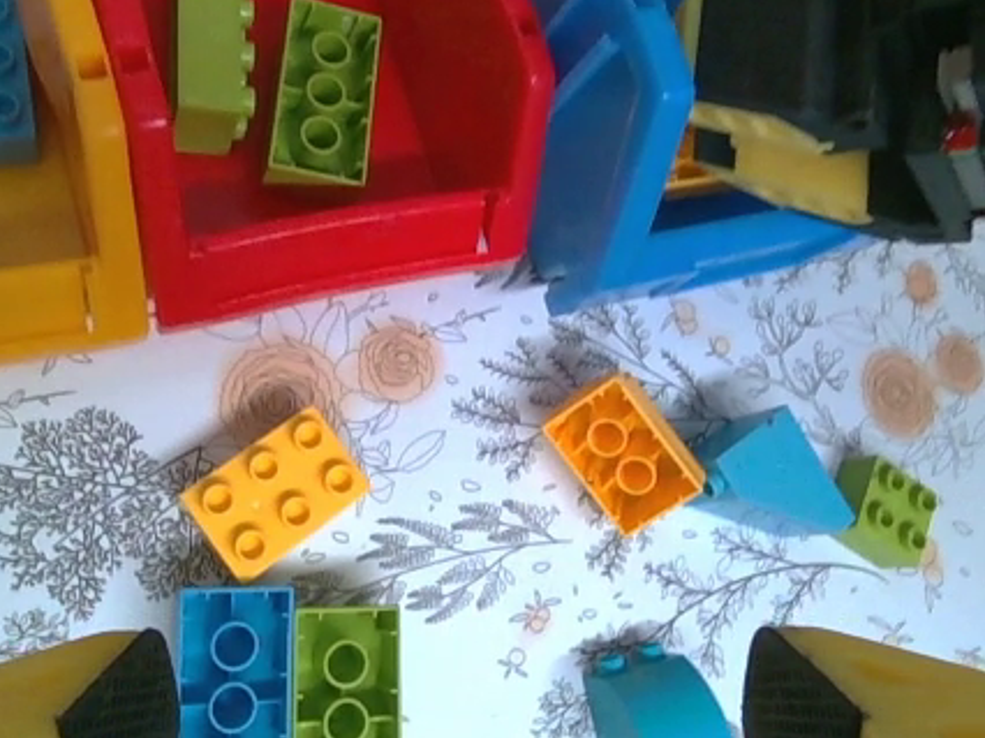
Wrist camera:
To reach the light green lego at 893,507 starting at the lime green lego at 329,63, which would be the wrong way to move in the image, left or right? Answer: left
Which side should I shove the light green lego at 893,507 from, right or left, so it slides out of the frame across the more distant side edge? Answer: right
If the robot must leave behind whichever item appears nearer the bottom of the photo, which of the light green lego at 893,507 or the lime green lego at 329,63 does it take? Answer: the lime green lego
